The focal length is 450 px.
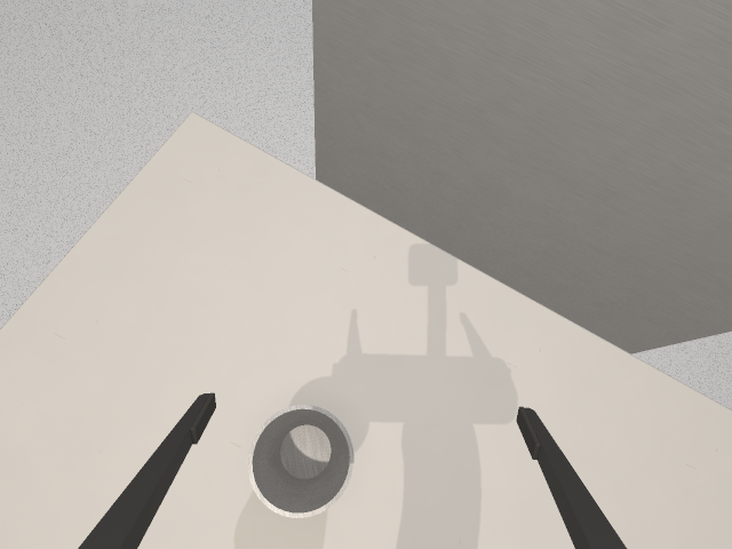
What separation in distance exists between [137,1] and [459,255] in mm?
1216

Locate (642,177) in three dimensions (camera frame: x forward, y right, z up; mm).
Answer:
(608, 374, 131)

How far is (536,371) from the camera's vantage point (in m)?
0.445

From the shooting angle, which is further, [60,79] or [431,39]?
[60,79]

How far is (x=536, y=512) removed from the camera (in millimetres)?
404

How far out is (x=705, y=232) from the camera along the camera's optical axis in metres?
0.633

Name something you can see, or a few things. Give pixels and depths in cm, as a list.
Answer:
- cup (301, 461): 39.5 cm

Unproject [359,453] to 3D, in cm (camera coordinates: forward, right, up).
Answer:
(40.5, -0.6, -16.2)

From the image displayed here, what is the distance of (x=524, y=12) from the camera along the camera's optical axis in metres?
0.501

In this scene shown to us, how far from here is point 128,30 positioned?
4.273 feet

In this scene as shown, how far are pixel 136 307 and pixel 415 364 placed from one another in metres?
0.272

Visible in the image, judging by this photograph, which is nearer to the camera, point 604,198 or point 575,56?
point 575,56

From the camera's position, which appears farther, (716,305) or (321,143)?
(321,143)

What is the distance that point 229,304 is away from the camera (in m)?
0.436

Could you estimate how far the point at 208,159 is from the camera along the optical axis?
484 mm

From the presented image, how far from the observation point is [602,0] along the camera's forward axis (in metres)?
0.451

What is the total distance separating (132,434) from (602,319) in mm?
926

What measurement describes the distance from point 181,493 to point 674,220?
70.3 cm
